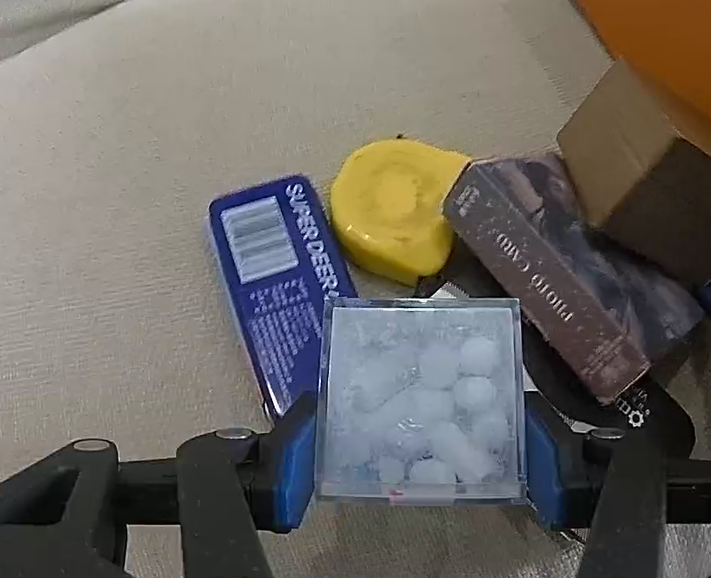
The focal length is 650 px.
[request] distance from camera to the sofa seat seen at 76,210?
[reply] 25.4cm
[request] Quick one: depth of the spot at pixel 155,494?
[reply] 9.4cm
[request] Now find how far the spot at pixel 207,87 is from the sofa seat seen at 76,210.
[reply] 8.3cm
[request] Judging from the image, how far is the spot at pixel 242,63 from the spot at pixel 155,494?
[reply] 24.3cm
